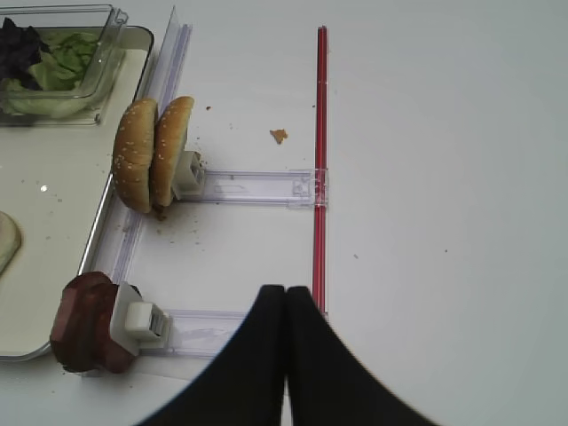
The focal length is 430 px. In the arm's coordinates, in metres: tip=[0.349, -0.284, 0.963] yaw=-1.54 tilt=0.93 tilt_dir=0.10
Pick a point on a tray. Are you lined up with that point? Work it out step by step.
Tray: at (54, 166)
Spot straight below the gripper: (310, 394)
Offset right in the image ≈ -0.234 m
Offset up in the image ≈ 0.199 m
Image right, in the arm's axes = (cos(yaw), sin(yaw)) = (cos(-1.54), sin(-1.54)) = (0.031, -1.000)
Image up, in the arm's axes = (-sin(yaw), cos(yaw)) = (1.000, 0.031)
Move = offset right · image right + offset up · image up = -0.234 · (0.031, -1.000) + 0.199 · (1.000, 0.031) = (0.192, 0.240) m
Target = tip + move = (0.349, -0.284) + (0.192, 0.240) = (0.541, -0.044) m
Length of the move = √(0.192² + 0.240²) = 0.307 m
Lined up (within 0.02 m)? 0.307 ≥ 0.02, so no
